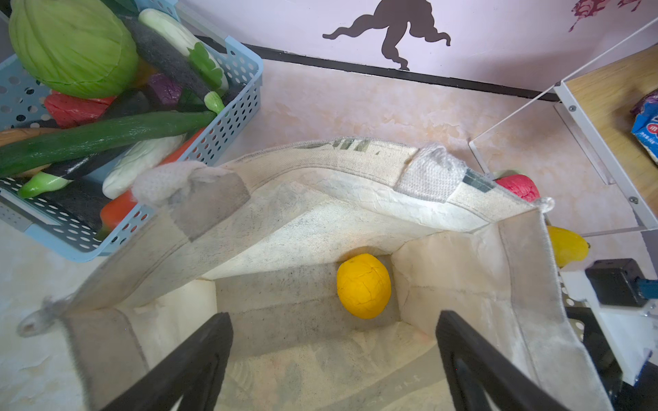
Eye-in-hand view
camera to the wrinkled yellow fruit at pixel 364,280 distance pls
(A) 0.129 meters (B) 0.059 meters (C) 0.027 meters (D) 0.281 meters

D

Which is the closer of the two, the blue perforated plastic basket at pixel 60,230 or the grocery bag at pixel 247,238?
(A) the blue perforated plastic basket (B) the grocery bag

B

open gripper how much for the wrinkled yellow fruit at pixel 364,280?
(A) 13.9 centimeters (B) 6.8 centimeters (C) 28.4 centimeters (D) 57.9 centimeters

B

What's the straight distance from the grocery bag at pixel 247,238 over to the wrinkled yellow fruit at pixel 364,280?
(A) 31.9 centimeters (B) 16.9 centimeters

B

